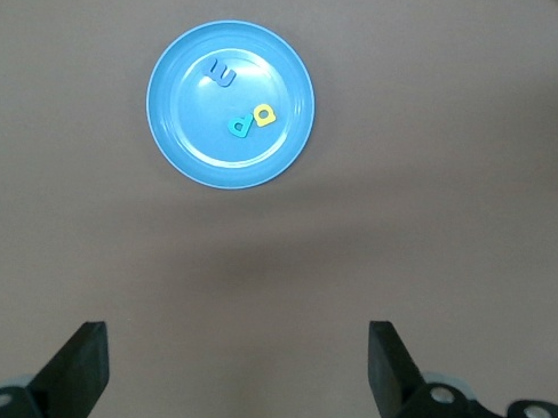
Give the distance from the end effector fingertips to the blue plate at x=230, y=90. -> About 406 millimetres.
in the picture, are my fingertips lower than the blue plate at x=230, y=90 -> Yes.
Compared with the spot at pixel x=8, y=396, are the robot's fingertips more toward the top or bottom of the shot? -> Top.
